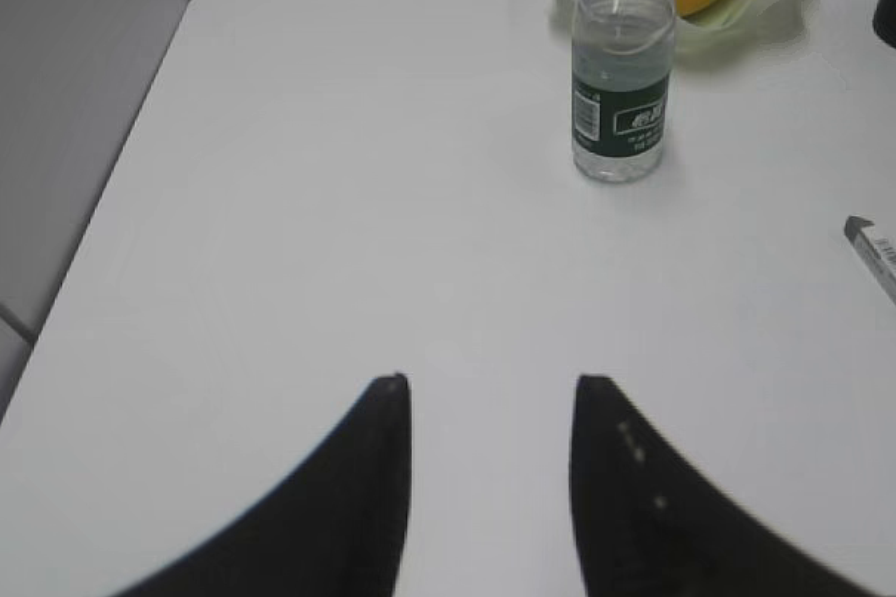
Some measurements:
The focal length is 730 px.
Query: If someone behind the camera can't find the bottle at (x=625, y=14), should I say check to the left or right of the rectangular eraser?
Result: left
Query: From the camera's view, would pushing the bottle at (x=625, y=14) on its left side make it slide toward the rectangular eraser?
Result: yes
